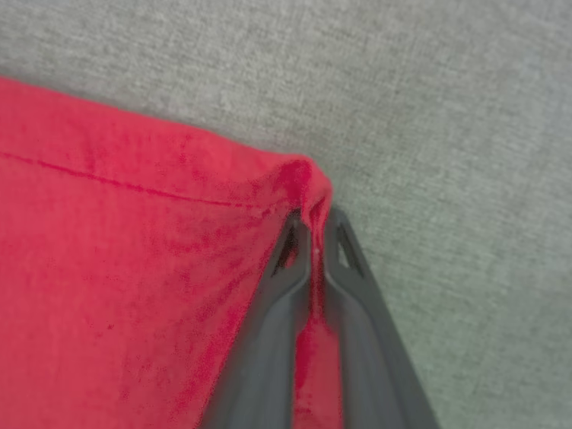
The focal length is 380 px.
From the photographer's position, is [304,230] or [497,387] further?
[497,387]

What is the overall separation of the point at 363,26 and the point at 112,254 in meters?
0.089

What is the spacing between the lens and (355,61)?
99 millimetres

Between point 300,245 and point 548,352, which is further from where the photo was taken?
point 548,352

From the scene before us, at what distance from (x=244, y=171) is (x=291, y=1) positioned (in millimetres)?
47

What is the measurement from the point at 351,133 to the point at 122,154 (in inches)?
2.34

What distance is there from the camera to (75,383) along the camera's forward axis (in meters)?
0.102

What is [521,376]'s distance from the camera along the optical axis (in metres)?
0.112

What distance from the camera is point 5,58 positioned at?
0.312ft

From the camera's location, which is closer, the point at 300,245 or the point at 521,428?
the point at 300,245

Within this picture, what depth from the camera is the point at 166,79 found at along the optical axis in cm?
9.8

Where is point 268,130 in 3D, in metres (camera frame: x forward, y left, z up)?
(0.100, 0.005, 0.023)

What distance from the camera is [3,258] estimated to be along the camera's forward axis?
9.6cm

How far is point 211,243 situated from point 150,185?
0.021 metres

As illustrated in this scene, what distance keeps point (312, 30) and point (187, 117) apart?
0.133 feet

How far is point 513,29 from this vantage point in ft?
0.329

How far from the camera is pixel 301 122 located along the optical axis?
0.100 meters

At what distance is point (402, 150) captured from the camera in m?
0.103

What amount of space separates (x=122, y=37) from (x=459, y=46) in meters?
0.091

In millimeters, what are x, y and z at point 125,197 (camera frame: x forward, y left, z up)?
(96, 40, 4)

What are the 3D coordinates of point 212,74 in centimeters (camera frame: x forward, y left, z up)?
(9.8, 1.9, 3.7)
